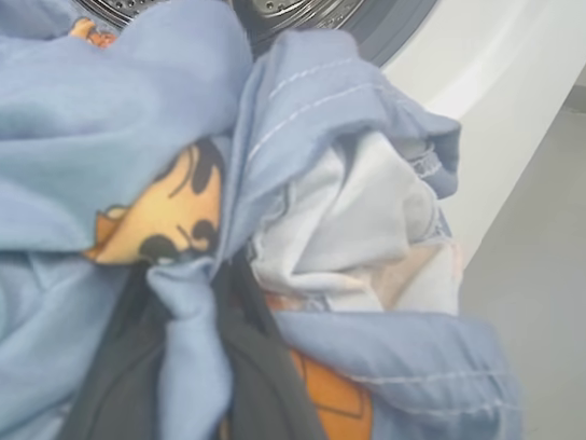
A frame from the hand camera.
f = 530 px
The distance from the camera to the spot at pixel (578, 335) is 30.9 in.
Checking the spot at pixel (486, 102) against the spot at pixel (559, 280), the one with less depth is the spot at pixel (486, 102).
The z-distance from the camera to the spot at pixel (571, 17) is 15.8 in.
The spot at pixel (372, 17) has a depth from the camera of 16.0 in.
Seen from the camera, the spot at pixel (582, 244) lies at a depth of 37.6 in.
The camera sees the spot at pixel (436, 72) at a depth of 16.9 in.
